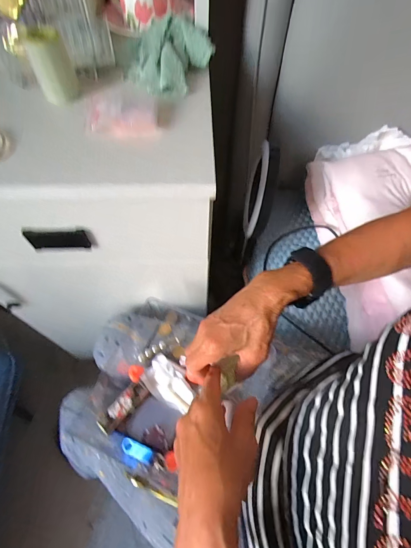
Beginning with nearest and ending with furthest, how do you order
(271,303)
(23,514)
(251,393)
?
1. (271,303)
2. (251,393)
3. (23,514)

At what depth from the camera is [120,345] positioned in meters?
0.489

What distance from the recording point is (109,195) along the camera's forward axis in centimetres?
30.7

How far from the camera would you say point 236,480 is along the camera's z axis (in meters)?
0.222

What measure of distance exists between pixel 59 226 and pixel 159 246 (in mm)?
125

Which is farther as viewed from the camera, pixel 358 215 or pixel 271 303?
pixel 358 215

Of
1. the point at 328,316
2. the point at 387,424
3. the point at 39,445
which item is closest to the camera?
the point at 387,424

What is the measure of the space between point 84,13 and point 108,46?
0.237 feet

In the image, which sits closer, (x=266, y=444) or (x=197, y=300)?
(x=266, y=444)

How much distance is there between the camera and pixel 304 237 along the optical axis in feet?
2.152

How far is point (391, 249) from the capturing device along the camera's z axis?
0.321m

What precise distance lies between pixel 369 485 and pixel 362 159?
513 mm

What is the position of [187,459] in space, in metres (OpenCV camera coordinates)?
(-0.014, 0.149, 0.238)

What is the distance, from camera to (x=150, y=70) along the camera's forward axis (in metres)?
0.373

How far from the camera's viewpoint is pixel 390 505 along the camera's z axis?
14.4 centimetres

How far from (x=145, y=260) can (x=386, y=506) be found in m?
0.365

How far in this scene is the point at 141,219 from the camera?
348 mm

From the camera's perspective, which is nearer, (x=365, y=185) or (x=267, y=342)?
(x=267, y=342)

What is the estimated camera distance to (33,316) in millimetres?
601

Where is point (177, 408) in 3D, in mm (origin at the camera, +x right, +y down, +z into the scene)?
(-40, 195, 430)

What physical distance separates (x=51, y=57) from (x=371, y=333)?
0.568 metres

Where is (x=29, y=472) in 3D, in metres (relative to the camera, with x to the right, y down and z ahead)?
(-0.443, 0.500, 0.746)

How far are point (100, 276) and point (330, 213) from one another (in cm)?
42.8
